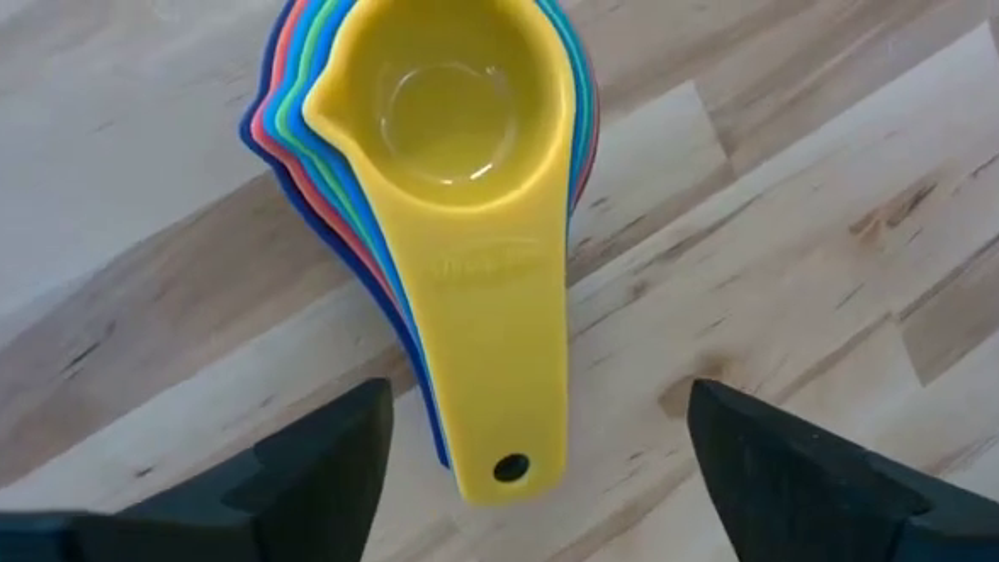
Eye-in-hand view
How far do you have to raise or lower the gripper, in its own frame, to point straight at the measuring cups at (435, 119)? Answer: 0.053 metres up
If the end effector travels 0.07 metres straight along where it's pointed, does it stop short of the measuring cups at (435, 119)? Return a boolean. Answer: false
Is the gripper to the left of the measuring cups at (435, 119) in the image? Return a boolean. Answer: false
